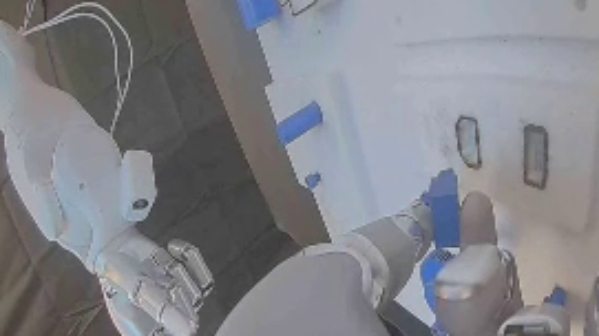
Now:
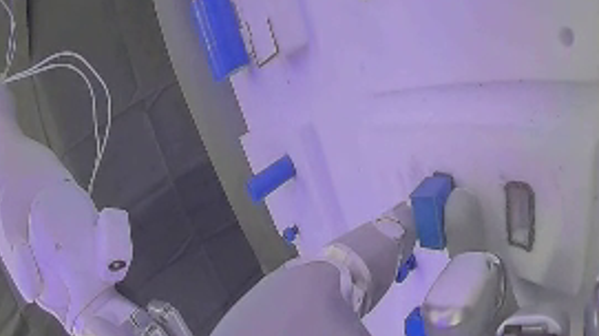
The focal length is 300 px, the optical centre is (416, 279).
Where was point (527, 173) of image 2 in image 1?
[542, 117]
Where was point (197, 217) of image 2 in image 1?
[211, 173]
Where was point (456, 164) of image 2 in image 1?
[480, 111]
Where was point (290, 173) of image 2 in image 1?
[317, 119]
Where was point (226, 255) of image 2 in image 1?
[239, 211]
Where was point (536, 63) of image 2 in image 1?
[553, 22]
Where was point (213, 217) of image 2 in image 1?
[227, 173]
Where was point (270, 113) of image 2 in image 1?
[299, 63]
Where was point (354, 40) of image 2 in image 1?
out of view
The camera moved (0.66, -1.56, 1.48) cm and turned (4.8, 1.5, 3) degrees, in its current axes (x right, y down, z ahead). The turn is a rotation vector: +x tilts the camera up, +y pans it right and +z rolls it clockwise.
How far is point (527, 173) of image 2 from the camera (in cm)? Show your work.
Match in image 1: (542, 117)
Lens distortion: too large to triangulate
Estimated depth ≈ 10.0 cm
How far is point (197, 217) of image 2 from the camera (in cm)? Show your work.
Match in image 1: (211, 173)
Lens distortion: too large to triangulate
Estimated depth ≈ 95.4 cm
